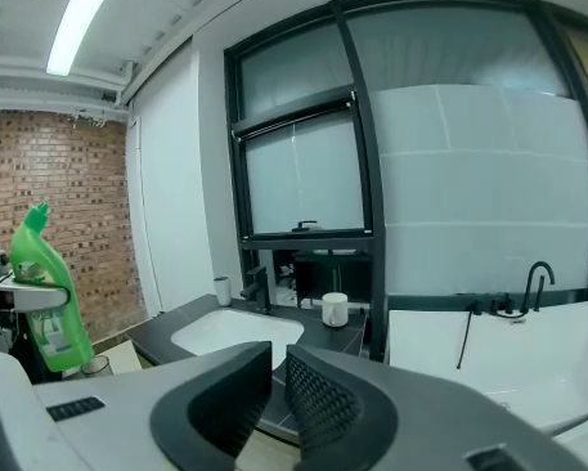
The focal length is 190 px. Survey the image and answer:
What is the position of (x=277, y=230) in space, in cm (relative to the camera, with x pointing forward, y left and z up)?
(133.4, 11.5, 3.2)

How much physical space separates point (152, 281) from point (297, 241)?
1.52 meters

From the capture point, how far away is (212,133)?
3.882ft

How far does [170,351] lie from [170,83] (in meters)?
1.87

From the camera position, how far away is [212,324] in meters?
0.65

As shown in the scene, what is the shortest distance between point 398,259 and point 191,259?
1.33 metres

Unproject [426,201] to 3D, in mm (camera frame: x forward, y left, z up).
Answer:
(953, -722, 192)

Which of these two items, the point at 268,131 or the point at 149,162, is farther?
the point at 149,162

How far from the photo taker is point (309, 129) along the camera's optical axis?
3.765 feet

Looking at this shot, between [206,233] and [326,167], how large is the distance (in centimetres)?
83.2

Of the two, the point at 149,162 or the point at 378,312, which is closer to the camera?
the point at 378,312

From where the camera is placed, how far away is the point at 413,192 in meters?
0.98

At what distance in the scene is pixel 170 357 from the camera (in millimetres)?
445

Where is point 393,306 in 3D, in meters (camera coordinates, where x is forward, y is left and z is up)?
(1.064, -0.602, -0.422)

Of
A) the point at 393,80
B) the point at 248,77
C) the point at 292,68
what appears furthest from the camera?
the point at 248,77

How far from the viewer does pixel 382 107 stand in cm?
97.1

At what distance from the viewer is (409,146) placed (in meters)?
0.95

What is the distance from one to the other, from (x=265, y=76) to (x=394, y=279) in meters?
1.68

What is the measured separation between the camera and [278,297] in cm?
151.6

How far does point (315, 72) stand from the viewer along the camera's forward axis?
110.1cm

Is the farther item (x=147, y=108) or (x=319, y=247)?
(x=147, y=108)

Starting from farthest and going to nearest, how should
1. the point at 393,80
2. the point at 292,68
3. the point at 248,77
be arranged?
the point at 248,77 > the point at 292,68 > the point at 393,80

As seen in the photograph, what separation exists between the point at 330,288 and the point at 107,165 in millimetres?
2420
